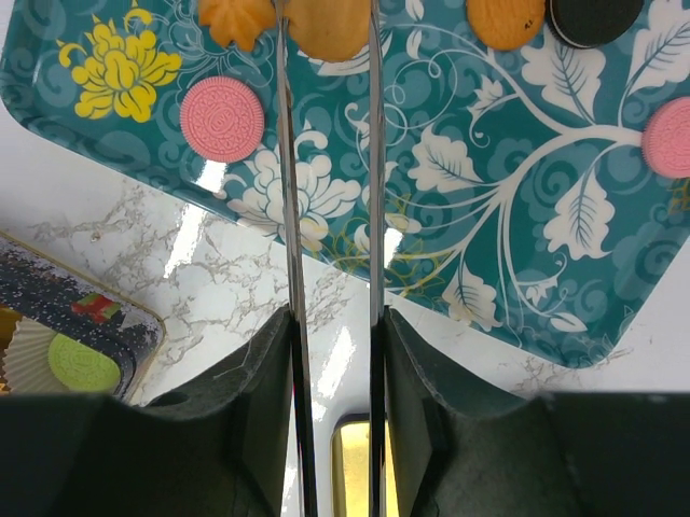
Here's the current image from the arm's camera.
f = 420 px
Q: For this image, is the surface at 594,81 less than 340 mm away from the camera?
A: Yes
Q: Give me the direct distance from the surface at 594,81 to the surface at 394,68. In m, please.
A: The distance is about 0.112 m.
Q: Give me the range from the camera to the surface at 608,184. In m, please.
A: 0.246 m or so.
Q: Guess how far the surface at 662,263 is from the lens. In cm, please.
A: The surface at 662,263 sits about 24.8 cm away.
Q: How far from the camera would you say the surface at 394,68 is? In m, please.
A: 0.226 m from the camera.
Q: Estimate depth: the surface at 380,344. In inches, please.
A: Maybe 5.4 in.
